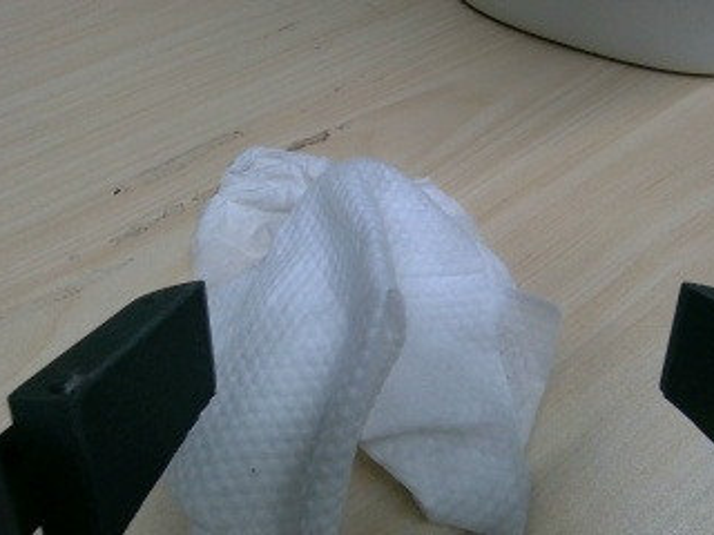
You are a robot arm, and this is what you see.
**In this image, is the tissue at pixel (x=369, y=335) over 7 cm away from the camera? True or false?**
True.

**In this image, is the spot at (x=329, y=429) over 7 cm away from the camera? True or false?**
True.

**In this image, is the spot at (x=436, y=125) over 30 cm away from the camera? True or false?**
False.

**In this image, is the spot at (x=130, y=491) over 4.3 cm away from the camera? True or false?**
True.

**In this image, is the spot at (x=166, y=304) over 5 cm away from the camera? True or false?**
True.

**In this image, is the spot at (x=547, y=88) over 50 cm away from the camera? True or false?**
False.

